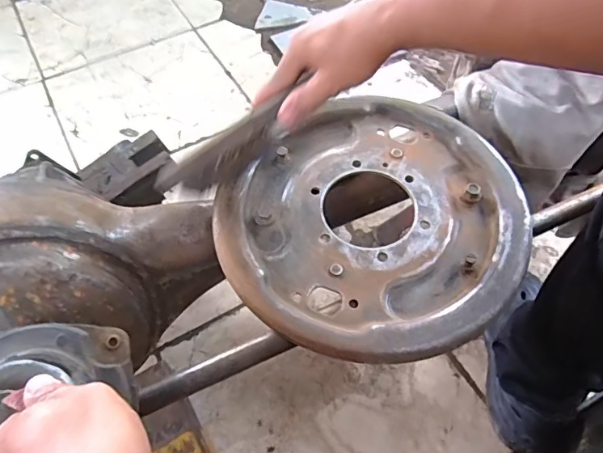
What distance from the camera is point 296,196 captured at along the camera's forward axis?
0.484 m

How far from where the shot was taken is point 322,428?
68.8 cm

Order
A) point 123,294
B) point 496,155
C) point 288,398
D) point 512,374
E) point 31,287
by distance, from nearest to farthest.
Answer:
point 31,287, point 123,294, point 496,155, point 512,374, point 288,398

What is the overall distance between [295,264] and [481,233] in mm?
184

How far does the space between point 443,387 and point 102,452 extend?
23.97 inches

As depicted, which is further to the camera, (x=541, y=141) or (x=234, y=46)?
(x=234, y=46)

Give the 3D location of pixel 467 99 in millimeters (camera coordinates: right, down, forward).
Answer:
(191, -145, 543)

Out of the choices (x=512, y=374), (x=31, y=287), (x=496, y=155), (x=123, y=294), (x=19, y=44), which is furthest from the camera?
(x=19, y=44)

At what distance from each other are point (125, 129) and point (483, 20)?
862 mm

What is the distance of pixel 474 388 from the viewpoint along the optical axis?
0.706 meters

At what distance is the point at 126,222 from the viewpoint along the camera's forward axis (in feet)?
1.500

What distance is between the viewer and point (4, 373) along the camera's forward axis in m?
0.323

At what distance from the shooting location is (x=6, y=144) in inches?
38.90

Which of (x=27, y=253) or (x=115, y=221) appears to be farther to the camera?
(x=115, y=221)

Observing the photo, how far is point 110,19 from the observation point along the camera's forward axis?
122.6 centimetres

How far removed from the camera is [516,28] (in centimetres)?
31.8

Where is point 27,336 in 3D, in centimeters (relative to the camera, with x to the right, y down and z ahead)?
(-20.3, 8.2, 35.1)

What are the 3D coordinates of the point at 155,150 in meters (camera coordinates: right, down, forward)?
(-0.221, -0.116, 0.716)

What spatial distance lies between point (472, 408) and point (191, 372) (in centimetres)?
47.6

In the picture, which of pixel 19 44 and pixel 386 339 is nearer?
pixel 386 339

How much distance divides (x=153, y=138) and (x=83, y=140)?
1.227ft

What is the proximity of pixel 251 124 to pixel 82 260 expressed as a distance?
0.193m

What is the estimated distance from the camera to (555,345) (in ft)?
1.794
